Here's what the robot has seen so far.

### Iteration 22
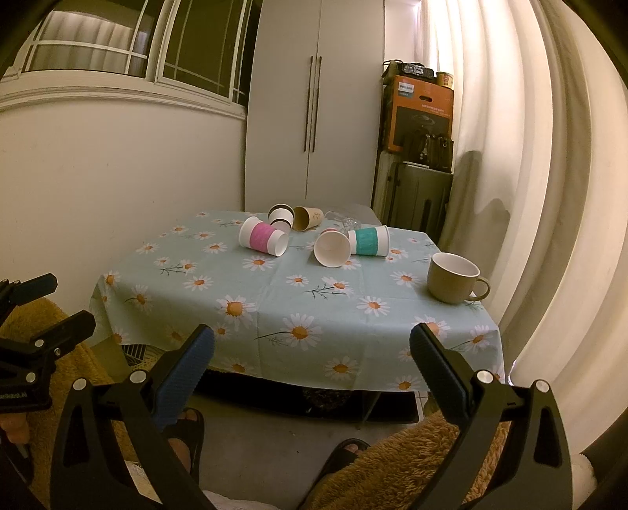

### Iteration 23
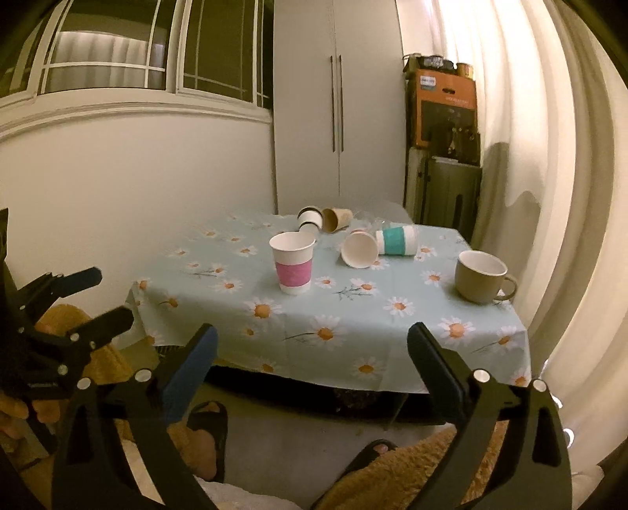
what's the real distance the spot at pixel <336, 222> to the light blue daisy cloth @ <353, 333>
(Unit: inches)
About 15 inches.
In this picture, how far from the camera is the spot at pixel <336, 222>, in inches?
About 26 inches.
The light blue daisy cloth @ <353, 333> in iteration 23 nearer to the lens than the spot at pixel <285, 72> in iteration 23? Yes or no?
Yes.
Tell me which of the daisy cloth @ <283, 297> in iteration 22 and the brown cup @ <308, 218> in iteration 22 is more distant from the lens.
The brown cup.
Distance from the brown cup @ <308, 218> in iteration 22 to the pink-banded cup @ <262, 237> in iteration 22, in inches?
About 8 inches.
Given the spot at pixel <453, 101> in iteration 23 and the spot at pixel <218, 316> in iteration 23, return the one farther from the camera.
The spot at pixel <453, 101> in iteration 23.
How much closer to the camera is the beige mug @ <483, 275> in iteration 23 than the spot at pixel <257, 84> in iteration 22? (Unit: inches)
45 inches.
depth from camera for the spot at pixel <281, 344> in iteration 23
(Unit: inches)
About 15 inches.
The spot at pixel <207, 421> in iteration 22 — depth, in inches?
About 20 inches.
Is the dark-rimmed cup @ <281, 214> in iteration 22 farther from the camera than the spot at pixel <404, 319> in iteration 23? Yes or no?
Yes.
